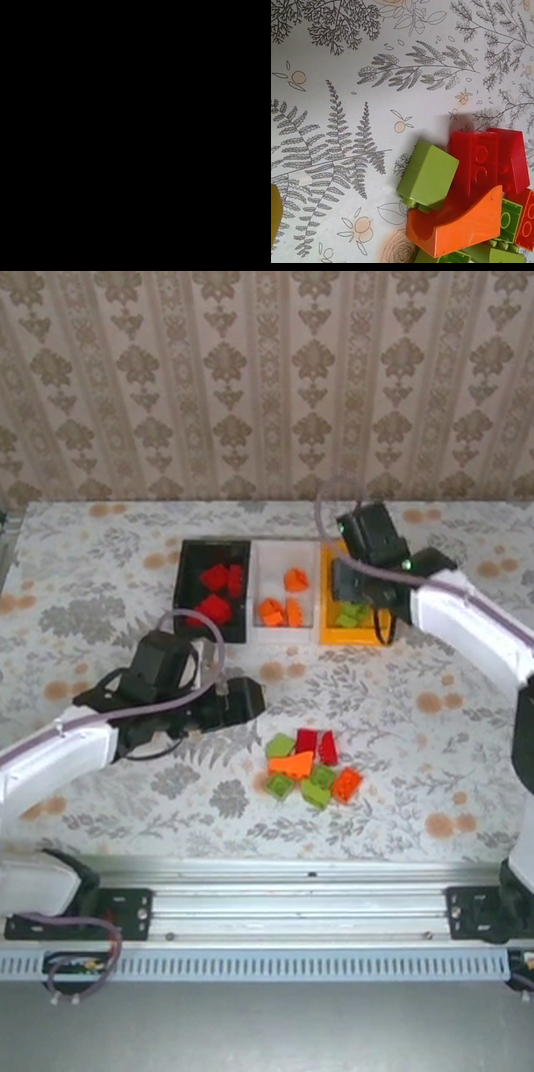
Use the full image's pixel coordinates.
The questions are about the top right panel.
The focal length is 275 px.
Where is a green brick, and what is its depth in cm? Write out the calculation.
Location: (426, 173)
Endpoints: (405, 168), (448, 187)
Size in the image = √((448 - 405)² + (187 - 168)²) = 47 px
Physical size ≈ 3.4 cm
Distance = focal length × physical size / size in the image = 275 × 3.4 / 47 = 19.9 cm
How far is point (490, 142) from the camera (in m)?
0.209
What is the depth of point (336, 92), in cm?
16.4
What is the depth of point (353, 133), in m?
0.170
